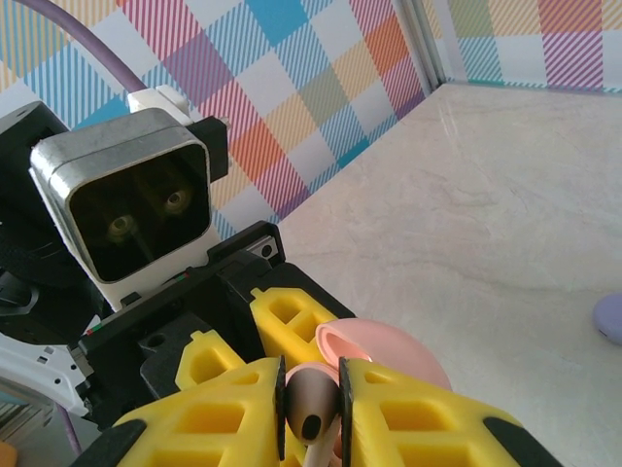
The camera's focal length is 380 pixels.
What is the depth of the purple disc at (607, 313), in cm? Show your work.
Real size ≈ 3.8 cm
Edges: (607, 296), (607, 337)
Size in the image = 337 − 296 = 41 px
Distance = focal length × real size / size in the image = 380 × 3.8 / 41 = 35.2 cm
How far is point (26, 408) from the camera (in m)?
0.740
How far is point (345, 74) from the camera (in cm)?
76.3
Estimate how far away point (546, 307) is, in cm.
38.7
